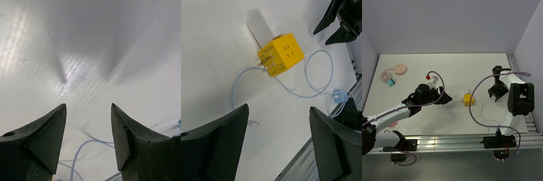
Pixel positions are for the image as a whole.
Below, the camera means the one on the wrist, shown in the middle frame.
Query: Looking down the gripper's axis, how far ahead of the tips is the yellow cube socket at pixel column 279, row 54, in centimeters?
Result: 13.8 centimeters
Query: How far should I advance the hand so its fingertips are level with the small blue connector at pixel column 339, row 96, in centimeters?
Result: 21.2 centimeters
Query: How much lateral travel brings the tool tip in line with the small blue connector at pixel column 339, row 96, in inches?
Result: Right: 7.1 inches
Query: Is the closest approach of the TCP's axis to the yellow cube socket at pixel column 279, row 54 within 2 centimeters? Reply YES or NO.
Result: NO
